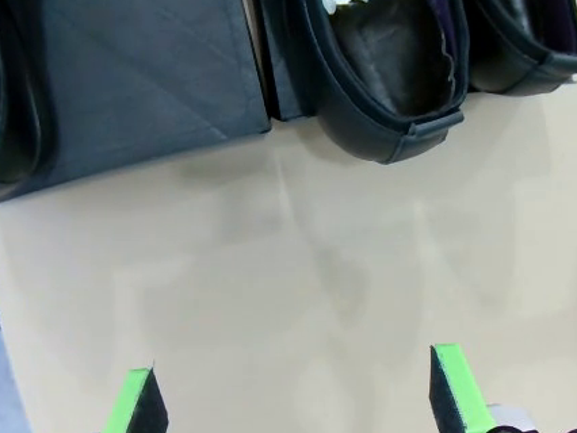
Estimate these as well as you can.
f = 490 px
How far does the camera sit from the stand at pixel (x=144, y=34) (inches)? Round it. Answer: The camera is 11 inches from the stand at pixel (x=144, y=34).
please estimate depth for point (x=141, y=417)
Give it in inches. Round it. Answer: 4 inches, roughly.
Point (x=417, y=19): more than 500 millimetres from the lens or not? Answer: no
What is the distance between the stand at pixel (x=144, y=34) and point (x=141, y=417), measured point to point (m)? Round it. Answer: approx 0.23 metres
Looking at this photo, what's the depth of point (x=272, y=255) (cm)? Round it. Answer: The depth is 36 centimetres.
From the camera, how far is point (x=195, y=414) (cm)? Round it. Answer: Point (x=195, y=414) sits about 36 centimetres away.
